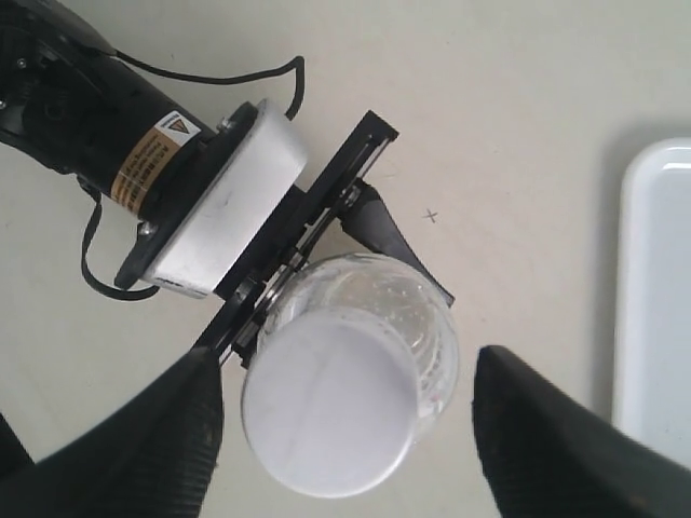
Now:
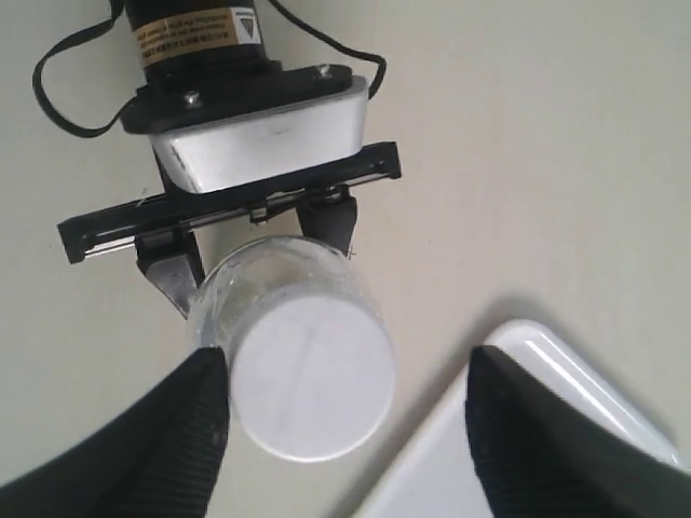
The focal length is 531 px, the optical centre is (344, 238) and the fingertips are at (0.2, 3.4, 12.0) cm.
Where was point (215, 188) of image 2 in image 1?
[217, 281]
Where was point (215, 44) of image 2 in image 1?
[164, 162]
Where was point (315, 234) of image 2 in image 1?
[360, 239]
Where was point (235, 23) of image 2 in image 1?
[166, 133]
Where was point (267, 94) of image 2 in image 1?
[199, 178]
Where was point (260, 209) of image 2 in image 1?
[294, 257]
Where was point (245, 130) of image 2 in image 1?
[198, 222]
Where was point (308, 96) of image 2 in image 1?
[227, 155]
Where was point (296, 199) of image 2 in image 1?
[324, 222]
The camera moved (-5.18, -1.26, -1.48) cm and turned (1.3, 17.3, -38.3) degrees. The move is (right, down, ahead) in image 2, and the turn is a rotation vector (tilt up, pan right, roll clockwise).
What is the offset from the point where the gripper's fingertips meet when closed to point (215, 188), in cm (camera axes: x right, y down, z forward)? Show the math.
Match in image 1: (217, 281)
Lens distortion: small
Corrected for the turn = (217, 281) rotated by (-1.3, -17.3, 38.3) degrees = (37, 142)
Parallax in x = 37 - 215 = -178 px
Pixels from centre = 37 - 344 = -307 px
Depth = (focal length * move right - pixels from centre * move ahead) / parallax = (531 * (-5.18) - (-307) * (-1.48)) / (-178) = (-2750.58 - 454.36) / (-178) = -3204.94 / (-178) = 18.0 cm
Right of the camera = (x - centre x) * depth / focal length = (215 - 344) * 18.0 / 531 = -4.4 cm
Down from the camera = (y - centre y) * depth / focal length = (188 - 238) * 18.0 / 531 = -1.7 cm
From the fingertips = (right, down, depth) - fingertips = (-4.4, -1.7, 18.0) - (0.2, 3.4, 12.0) = (-4.6, -5.1, 6.0) cm
If I closed now, would that point be between the fingertips? no
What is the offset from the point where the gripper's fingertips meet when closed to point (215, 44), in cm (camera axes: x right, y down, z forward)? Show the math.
Match in image 1: (164, 162)
Lens distortion: small
Corrected for the turn = (164, 162) rotated by (-1.3, -17.3, 38.3) degrees = (74, -1)
Parallax in x = 74 - 215 = -141 px
Pixels from centre = 74 - 344 = -270 px
Depth = (focal length * move right - pixels from centre * move ahead) / parallax = (531 * (-5.18) - (-270) * (-1.48)) / (-141) = (-2750.58 - 399.6) / (-141) = -3150.18 / (-141) = 22.3 cm
Right of the camera = (x - centre x) * depth / focal length = (215 - 344) * 22.3 / 531 = -5.4 cm
Down from the camera = (y - centre y) * depth / focal length = (44 - 238) * 22.3 / 531 = -8.1 cm
From the fingertips = (right, down, depth) - fingertips = (-5.4, -8.1, 22.3) - (0.2, 3.4, 12.0) = (-5.6, -11.5, 10.3) cm
If I closed now, would that point be between the fingertips? no
